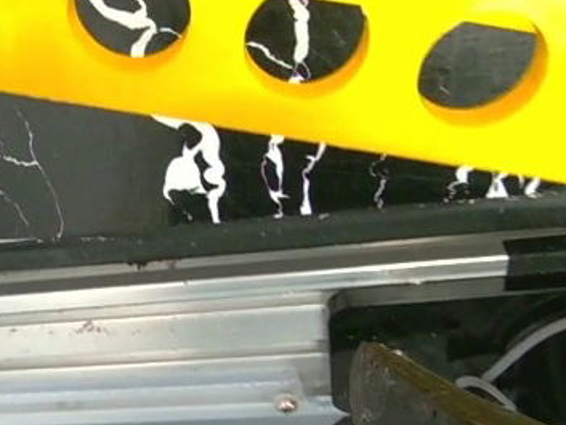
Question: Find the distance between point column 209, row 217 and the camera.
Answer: 26.2 centimetres

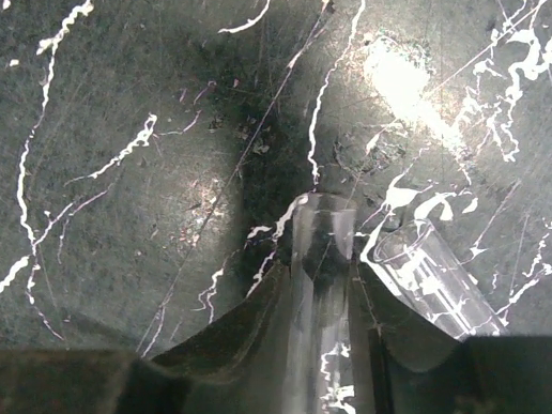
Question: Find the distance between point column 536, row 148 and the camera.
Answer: 13.9 centimetres

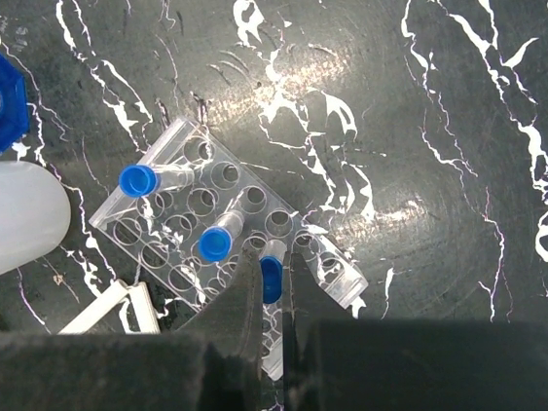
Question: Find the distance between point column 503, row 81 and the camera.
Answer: 24.1 centimetres

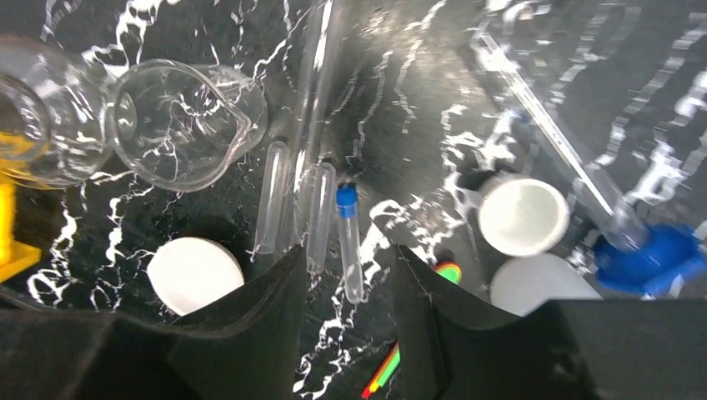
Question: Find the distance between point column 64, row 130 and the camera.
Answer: 18.3 centimetres

